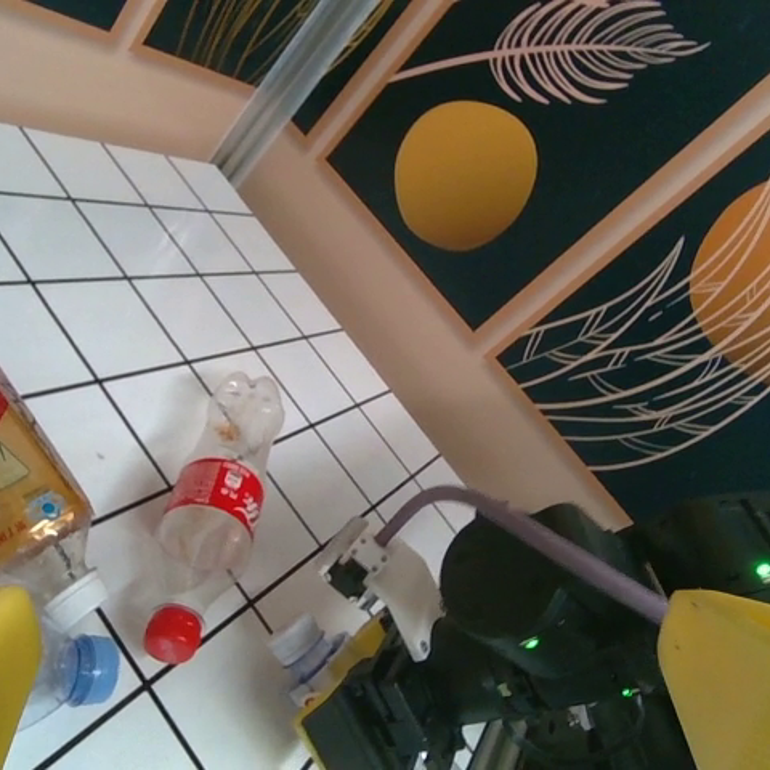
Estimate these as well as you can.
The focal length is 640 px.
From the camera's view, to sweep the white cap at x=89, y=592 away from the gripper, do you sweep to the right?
no
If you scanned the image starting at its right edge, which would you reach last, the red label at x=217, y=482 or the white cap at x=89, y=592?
the white cap
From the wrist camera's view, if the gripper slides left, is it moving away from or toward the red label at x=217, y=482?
toward
